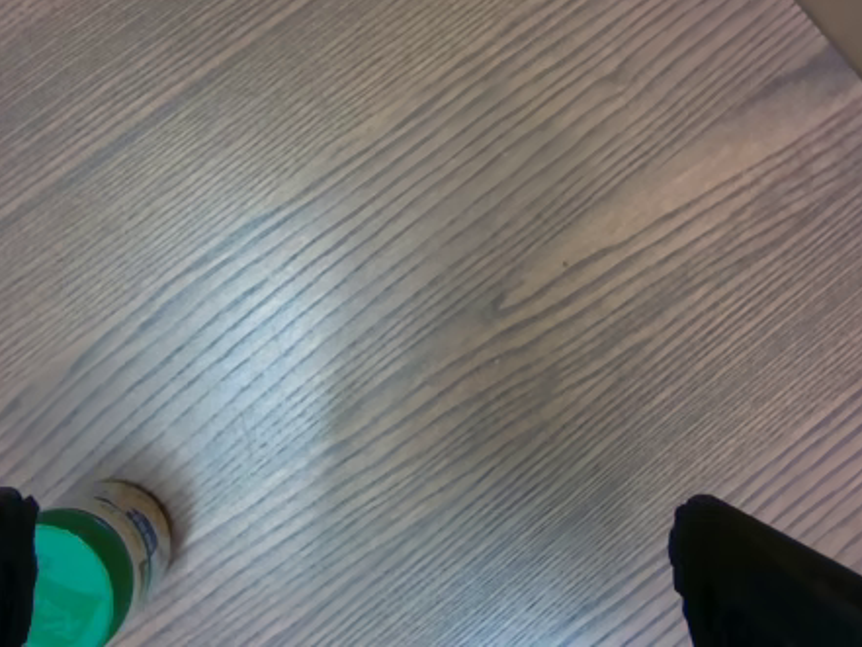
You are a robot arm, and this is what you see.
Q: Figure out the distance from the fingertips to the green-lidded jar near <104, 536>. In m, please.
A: around 0.224 m
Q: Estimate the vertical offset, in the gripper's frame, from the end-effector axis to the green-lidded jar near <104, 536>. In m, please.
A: 0.139 m down
